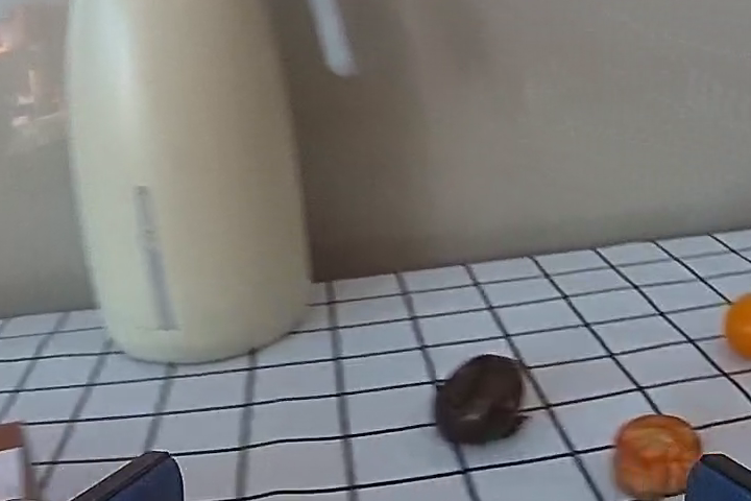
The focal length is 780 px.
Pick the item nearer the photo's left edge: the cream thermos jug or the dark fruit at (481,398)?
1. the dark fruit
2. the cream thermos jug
2.
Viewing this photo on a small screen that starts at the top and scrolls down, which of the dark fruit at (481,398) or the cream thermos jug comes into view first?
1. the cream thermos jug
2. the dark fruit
1.
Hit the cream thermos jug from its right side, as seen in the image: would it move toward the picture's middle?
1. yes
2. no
2.
